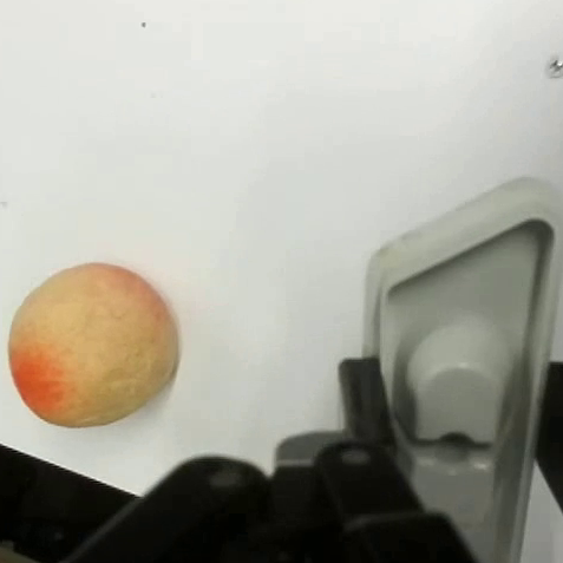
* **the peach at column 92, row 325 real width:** 7.4cm
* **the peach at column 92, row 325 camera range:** 36.7cm
